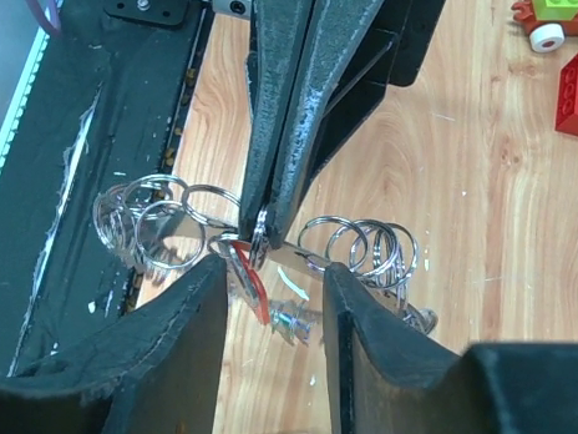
1. In terms of distance to the camera, which is greater: point 0,409 or point 264,122?
Between point 0,409 and point 264,122, the more distant from the lens is point 264,122.
2. Distance from camera to point 260,216: does it exceed 110 mm?
yep
3. For this image, is point 568,388 less than 20 mm away from the camera?
nope
4. In this picture, how far from the camera is point 299,34, in mm? Roughly is fine.
The distance between the lens and point 299,34 is 136 mm.
5. what is distance of point 523,77 to the camera
Answer in mm. Roughly is fine.
The depth of point 523,77 is 477 mm.
6. Please tell me the depth of point 9,72 as seen from the camera. Answer in mm. Roughly is fine.
In this image, the depth of point 9,72 is roughly 440 mm.
7. Give an estimate of the distance between point 9,72 and point 299,34. Answer in mm. Roughly is fine.
The actual distance between point 9,72 and point 299,34 is close to 390 mm.
